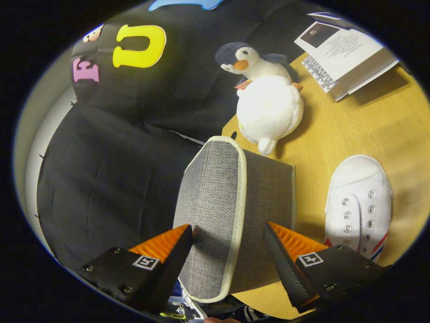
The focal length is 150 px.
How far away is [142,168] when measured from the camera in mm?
919

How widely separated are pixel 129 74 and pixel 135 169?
0.696 metres

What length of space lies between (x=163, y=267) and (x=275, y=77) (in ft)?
1.122

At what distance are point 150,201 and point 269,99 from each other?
0.929 meters

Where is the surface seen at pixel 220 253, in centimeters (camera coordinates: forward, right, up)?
(11.8, 0.4, -10.3)

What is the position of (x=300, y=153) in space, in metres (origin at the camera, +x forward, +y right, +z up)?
(0.246, 0.163, 0.019)

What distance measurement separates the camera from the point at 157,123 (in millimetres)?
1010

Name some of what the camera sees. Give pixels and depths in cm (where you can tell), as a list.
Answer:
- white shoe [358, 205]
- grey storage box [232, 215]: 13.5 cm
- plush penguin [266, 101]: 23.1 cm

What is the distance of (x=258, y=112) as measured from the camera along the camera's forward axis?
248mm

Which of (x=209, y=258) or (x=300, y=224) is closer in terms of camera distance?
(x=209, y=258)

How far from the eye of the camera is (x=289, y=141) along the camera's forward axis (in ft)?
0.935

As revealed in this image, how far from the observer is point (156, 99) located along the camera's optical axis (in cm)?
74.3

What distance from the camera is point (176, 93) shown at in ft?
2.218

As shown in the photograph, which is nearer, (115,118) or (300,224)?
(300,224)

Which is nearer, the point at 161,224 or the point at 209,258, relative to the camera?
the point at 209,258

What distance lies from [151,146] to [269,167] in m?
0.954

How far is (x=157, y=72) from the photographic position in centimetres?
53.8

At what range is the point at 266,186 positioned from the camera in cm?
19.4
